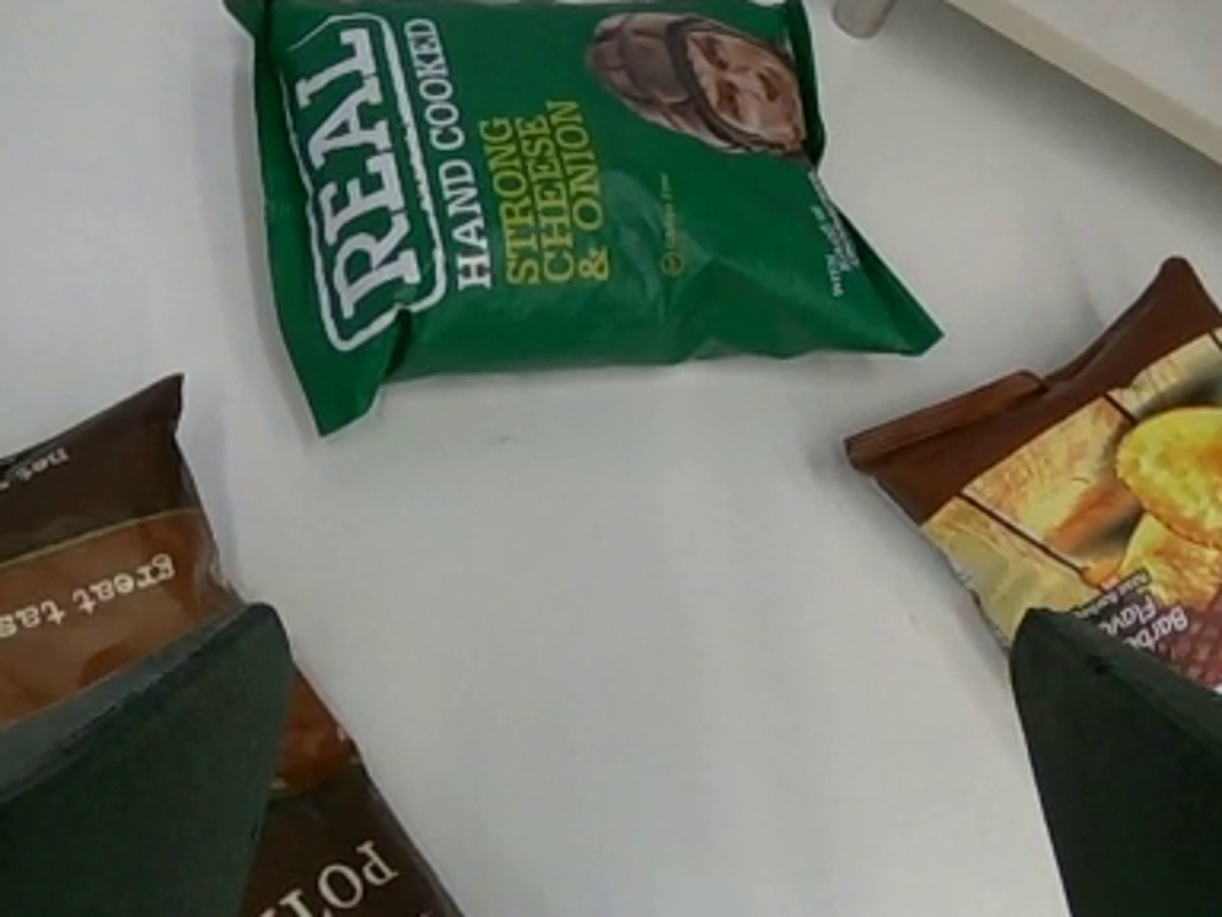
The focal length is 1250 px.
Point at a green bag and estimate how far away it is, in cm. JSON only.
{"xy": [513, 186], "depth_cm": 43.0}
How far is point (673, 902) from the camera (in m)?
0.412
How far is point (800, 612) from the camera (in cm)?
46.8
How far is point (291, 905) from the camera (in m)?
0.334
